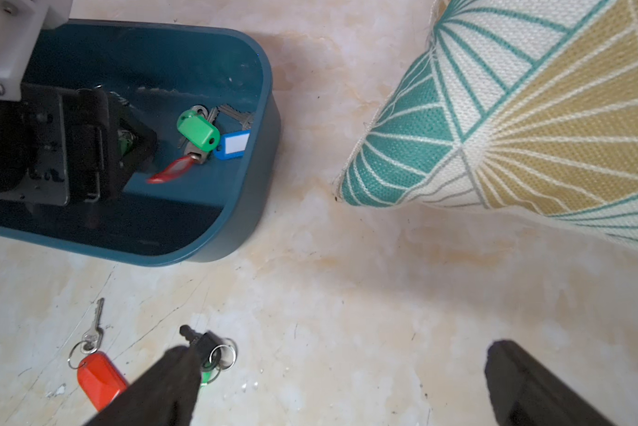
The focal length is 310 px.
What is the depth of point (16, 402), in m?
0.225
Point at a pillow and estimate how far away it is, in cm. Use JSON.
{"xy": [584, 101], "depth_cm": 12.3}
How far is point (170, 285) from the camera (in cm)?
24.2
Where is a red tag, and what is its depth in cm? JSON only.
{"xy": [100, 379], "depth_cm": 22.2}
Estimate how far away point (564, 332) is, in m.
0.202
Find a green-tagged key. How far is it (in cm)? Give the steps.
Location: (193, 127)
Endpoints: (179, 116), (216, 145)
Span in pixels = sqrt((216 - 179)^2 + (145 - 116)^2) = 47 px
Real span ≈ 4.4 cm
Depth = focal length * real span / span in pixels = 310 * 4.4 / 47 = 29.0 cm
